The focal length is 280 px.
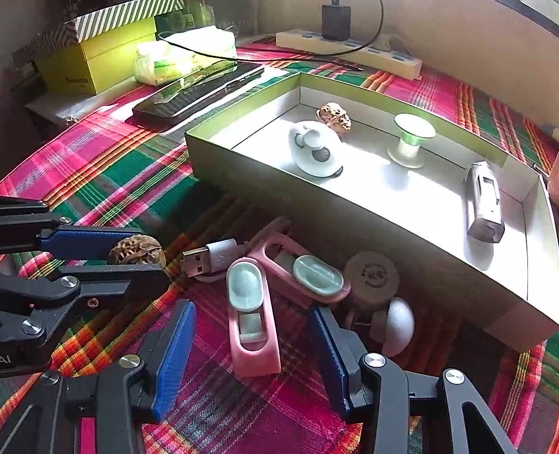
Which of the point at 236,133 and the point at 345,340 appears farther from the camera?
the point at 236,133

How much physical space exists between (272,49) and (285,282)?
0.453 m

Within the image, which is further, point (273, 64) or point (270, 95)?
point (273, 64)

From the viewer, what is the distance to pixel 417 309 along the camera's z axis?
12.9 centimetres

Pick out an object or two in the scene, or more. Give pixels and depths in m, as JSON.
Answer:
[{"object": "white knob", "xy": [397, 325], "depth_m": 0.102}, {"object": "cardboard box", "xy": [388, 240], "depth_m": 0.122}, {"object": "round wooden disc", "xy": [372, 272], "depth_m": 0.122}, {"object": "USB plug", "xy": [205, 258], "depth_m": 0.133}, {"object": "green spool", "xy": [411, 139], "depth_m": 0.189}]

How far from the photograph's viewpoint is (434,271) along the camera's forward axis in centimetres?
11.5

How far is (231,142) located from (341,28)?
1.196 feet

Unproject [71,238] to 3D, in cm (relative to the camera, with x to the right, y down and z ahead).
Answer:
(-10.3, 0.5, 11.3)

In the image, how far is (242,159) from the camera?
0.145 m

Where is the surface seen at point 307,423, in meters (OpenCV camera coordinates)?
(0.014, 0.080, 0.095)

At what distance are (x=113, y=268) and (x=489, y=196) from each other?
22.5cm

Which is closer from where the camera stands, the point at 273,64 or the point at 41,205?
the point at 41,205

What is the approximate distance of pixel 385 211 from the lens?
0.558 ft

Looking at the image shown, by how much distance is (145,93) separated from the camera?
31.1 centimetres

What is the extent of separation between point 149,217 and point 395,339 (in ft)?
0.510

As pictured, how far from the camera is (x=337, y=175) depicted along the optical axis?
0.189 meters

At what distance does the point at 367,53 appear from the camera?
367 millimetres

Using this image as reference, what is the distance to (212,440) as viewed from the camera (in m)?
0.088
